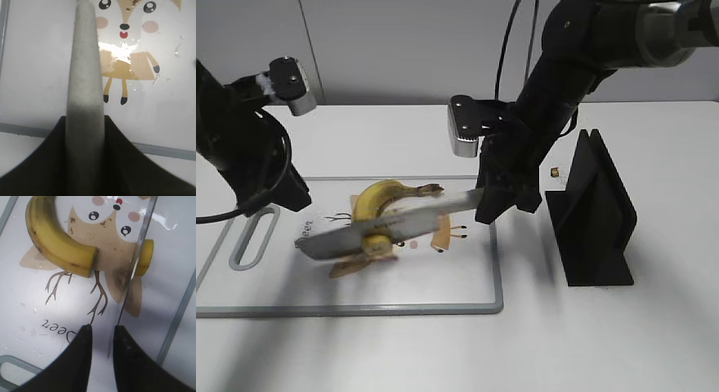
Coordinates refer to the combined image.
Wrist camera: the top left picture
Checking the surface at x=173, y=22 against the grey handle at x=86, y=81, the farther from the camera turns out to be the surface at x=173, y=22.
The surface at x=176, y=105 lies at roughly 17.3 cm from the camera.
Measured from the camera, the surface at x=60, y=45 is 17.8 cm away.
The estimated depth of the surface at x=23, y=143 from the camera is 18.8 cm.
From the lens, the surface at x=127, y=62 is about 17.5 cm away.
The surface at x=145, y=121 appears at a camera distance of 17.5 cm.
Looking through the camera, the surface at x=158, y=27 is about 17.3 cm away.
